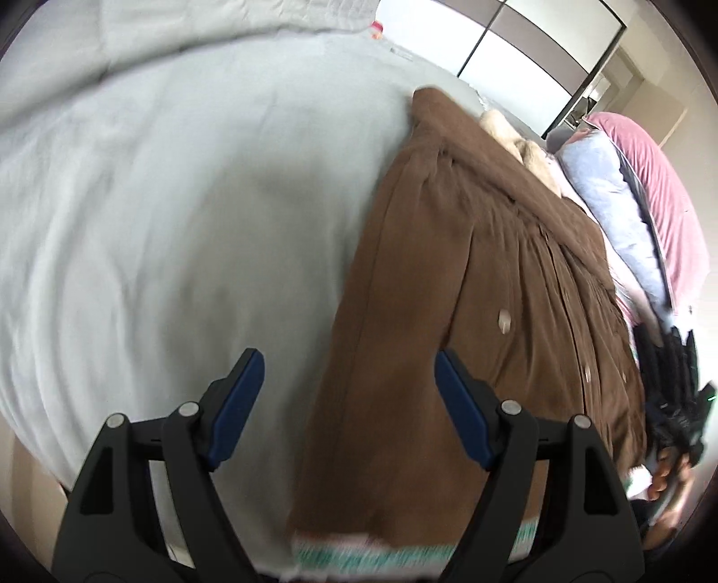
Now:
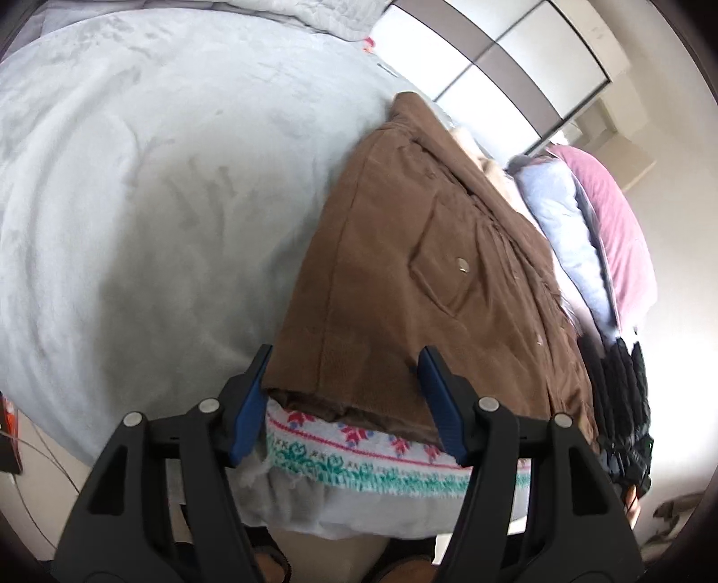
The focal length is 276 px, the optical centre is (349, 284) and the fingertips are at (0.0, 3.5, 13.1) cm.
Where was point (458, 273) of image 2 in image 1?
[498, 337]
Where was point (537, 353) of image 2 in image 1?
[583, 394]
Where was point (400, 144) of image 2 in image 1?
[425, 176]
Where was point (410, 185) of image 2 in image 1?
[440, 240]
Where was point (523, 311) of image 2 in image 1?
[571, 345]
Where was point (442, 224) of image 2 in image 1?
[482, 278]
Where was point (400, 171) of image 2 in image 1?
[426, 224]
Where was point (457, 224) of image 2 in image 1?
[499, 261]
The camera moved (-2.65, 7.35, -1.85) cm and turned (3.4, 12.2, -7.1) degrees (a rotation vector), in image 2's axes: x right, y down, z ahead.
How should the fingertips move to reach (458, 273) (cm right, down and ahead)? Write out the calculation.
Match in image 1: (498, 337)
Lens distortion: too large to triangulate
Depth ≈ 20.9 cm
Right of the camera ≈ 8.7 cm
Down from the camera ≈ -0.9 cm
Offset = (right, down, depth) − fingertips = (8.7, -0.9, 20.9) − (0.0, 3.5, 13.1) = (8.7, -4.4, 7.8) cm
Would closing now pinch that exact spot? no
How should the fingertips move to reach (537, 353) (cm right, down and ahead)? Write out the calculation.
Match in image 1: (583, 394)
Lens distortion: too large to triangulate
Depth ≈ 22.7 cm
Right of the camera ≈ 19.2 cm
Down from the camera ≈ 7.1 cm
Offset = (right, down, depth) − fingertips = (19.2, 7.1, 22.7) − (0.0, 3.5, 13.1) = (19.2, 3.6, 9.6) cm
Would closing now pinch that exact spot? no
